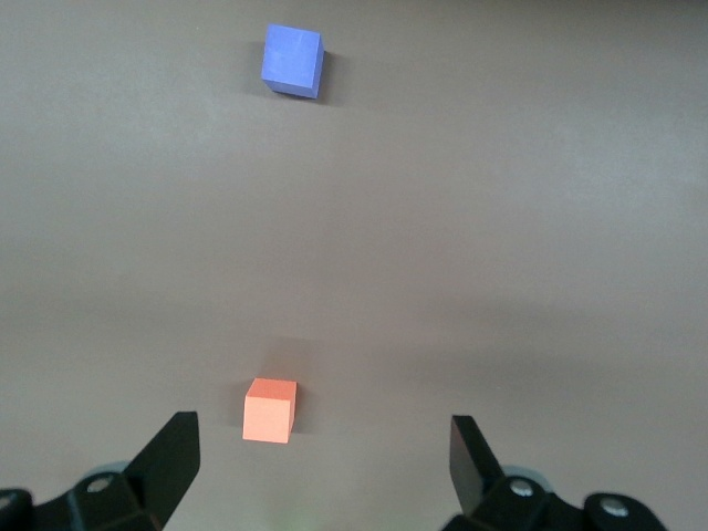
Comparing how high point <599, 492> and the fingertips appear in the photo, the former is lower.
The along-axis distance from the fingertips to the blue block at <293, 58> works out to 35 centimetres.
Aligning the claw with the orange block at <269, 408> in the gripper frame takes 10 centimetres left and 17 centimetres down.
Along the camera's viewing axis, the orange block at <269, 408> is 57 centimetres out.
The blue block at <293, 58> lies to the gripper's left.
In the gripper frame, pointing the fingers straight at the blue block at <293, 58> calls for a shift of 6 centimetres left and 26 centimetres up.
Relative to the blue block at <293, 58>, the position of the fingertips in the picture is lower.
